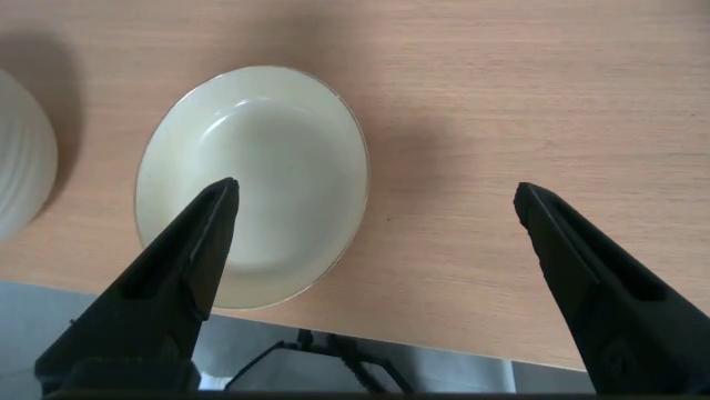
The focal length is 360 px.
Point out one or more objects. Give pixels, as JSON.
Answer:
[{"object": "shallow cream bowl", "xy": [266, 167]}]

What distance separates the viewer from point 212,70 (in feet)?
0.90
